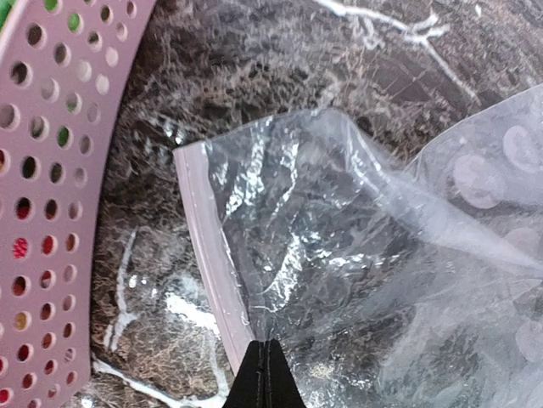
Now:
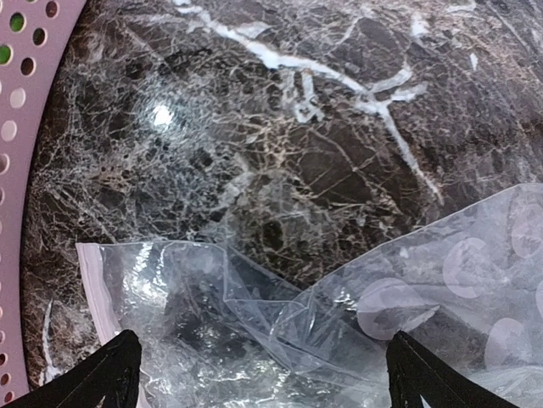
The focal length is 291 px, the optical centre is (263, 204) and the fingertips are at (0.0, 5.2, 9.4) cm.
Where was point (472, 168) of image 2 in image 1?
[494, 81]
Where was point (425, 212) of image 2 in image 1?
[469, 110]
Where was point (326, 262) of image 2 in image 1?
[408, 146]
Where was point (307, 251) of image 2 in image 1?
[393, 138]
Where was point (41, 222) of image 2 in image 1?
[131, 148]
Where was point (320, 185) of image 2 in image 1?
[392, 90]
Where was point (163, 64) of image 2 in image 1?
[253, 13]
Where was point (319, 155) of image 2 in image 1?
[387, 70]
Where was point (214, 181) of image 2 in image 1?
[312, 89]
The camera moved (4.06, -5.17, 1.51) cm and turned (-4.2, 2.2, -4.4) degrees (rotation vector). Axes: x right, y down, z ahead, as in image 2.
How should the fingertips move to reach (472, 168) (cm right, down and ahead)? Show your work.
Match in image 1: (494, 81)
Lens distortion: too large to triangulate
Depth: about 10.1 cm
Right of the camera: about 8.8 cm
Down from the camera: about -1.5 cm
Offset = (right, down, depth) - fingertips = (8.8, -1.5, 10.1) - (0.0, 5.2, 9.4) = (8.8, -6.7, 0.7) cm
Between the fingers? no
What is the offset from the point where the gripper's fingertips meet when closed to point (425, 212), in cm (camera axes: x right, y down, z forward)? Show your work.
Match in image 1: (469, 110)
Lens distortion: too large to triangulate
Depth: about 10.3 cm
Right of the camera: about 6.4 cm
Down from the camera: about 0.3 cm
Offset = (right, down, depth) - fingertips = (6.4, 0.3, 10.3) - (0.0, 5.2, 9.4) = (6.4, -4.9, 0.9) cm
Between the fingers? no
